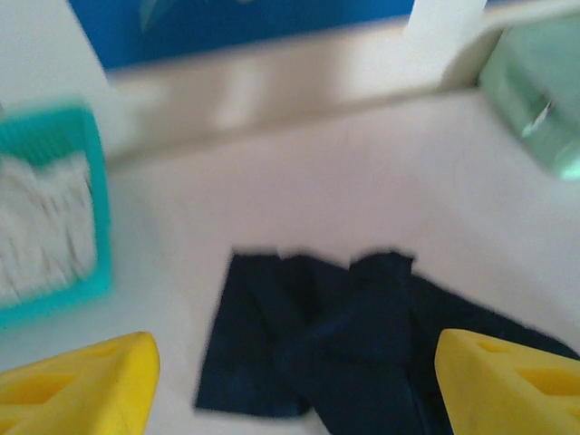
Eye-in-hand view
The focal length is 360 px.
Between the surface at <153, 75> and the surface at <208, 402>, the lens is nearest to the surface at <208, 402>.
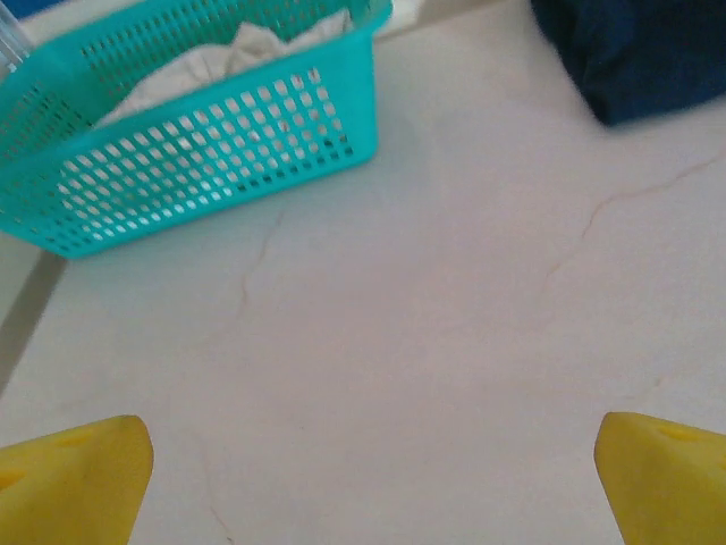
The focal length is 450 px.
Between the surface at <405, 392> and the surface at <58, 80>, the lens is nearest to the surface at <405, 392>.
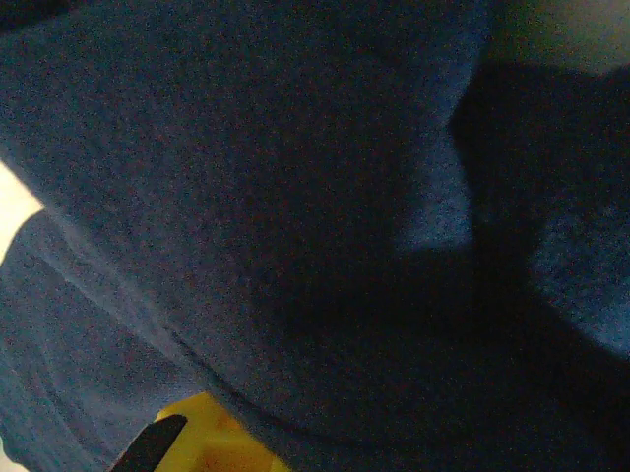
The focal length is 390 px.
Between the surface at <21, 427> and the surface at <304, 232>, the lens is nearest to the surface at <304, 232>.
